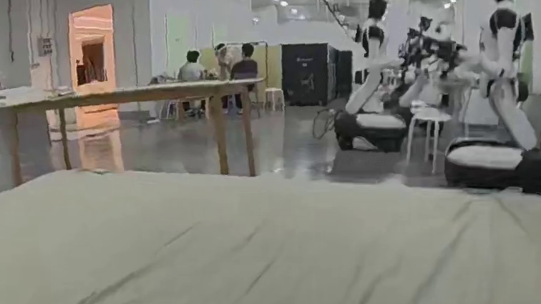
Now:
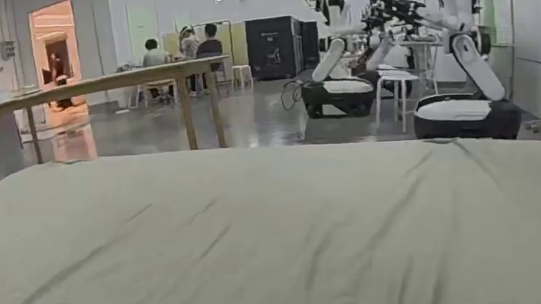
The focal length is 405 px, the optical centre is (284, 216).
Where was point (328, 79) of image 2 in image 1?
[361, 112]
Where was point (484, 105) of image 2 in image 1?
[516, 154]
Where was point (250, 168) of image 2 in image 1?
[287, 201]
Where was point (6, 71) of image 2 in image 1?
[41, 67]
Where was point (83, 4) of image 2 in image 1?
[124, 10]
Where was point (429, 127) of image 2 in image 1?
[459, 171]
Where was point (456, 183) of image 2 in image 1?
[496, 240]
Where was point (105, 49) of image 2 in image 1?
[141, 58]
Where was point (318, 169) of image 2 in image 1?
[357, 211]
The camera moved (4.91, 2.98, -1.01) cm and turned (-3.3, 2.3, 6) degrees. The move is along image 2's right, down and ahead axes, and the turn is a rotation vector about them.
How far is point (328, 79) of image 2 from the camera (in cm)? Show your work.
Same point in image 1: (361, 112)
Lens distortion: small
Without the rotation = (361, 112) rotated by (3.3, -2.3, -6) degrees = (333, 81)
Shift in x = 333 - 328 = 5 px, too small to triangulate
Depth ≈ 394.2 cm
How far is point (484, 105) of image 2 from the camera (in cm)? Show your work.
Same point in image 1: (516, 154)
Lens distortion: too large to triangulate
Depth ≈ 231.9 cm
